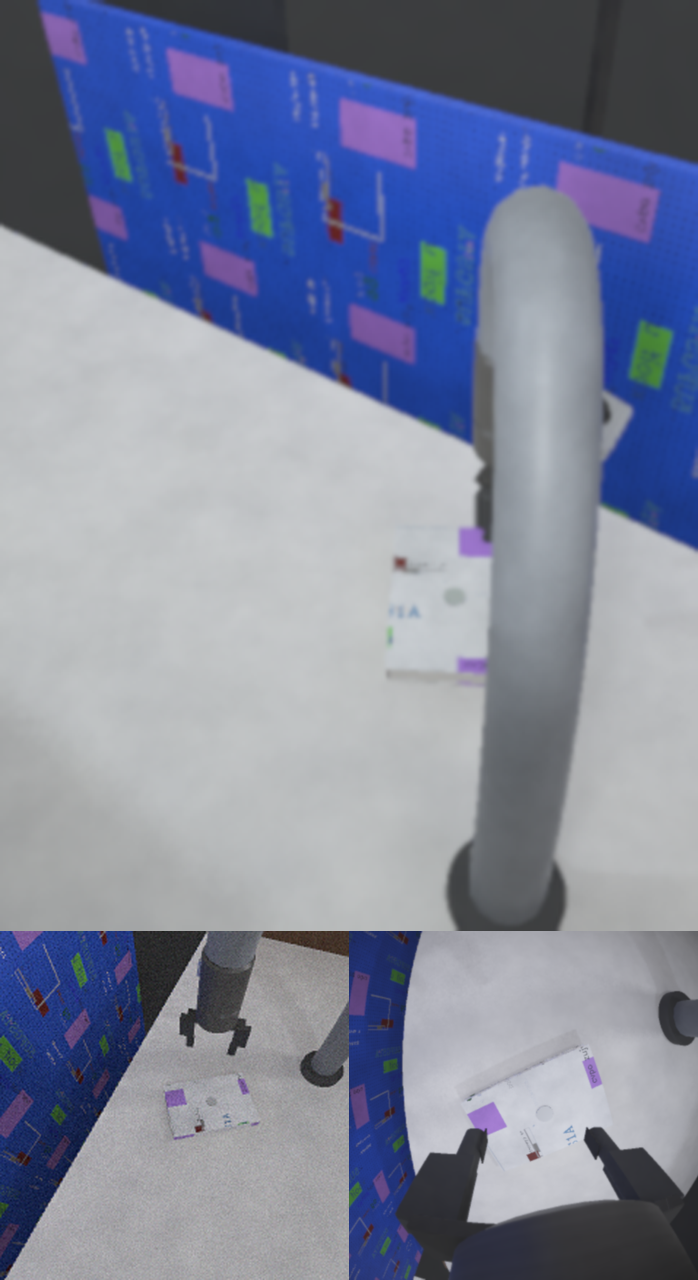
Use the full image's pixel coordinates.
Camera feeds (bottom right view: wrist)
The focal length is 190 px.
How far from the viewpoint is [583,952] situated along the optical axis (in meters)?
0.182

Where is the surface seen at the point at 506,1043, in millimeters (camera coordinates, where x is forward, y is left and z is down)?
(224, 21, -78)

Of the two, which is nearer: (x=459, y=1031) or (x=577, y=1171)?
(x=459, y=1031)

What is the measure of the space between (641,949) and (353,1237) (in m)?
1.003

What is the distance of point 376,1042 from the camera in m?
0.458

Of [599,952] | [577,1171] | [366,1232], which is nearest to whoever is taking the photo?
[599,952]

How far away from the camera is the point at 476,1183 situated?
298mm

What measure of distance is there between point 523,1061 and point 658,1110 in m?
0.245

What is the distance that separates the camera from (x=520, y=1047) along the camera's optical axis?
22.6 centimetres

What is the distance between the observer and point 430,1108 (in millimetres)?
248

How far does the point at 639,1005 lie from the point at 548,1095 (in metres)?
0.193

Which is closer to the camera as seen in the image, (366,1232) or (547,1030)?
(547,1030)

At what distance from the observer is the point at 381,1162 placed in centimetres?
54.4

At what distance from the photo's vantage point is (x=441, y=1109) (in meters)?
0.249

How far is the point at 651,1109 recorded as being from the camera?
0.867 feet

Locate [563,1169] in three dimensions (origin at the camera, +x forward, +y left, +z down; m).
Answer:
(0.294, -0.068, 0.106)

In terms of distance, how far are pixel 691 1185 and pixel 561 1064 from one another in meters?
0.559
